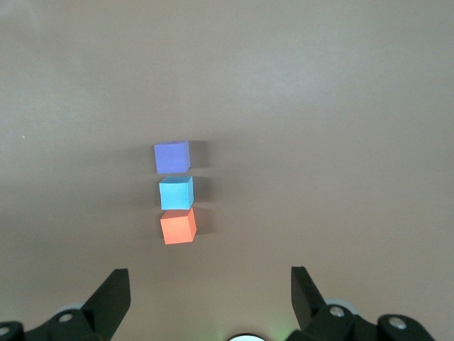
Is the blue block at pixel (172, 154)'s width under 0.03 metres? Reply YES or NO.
NO.
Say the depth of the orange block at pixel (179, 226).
0.598 metres.
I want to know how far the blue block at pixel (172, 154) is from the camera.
0.550 metres.
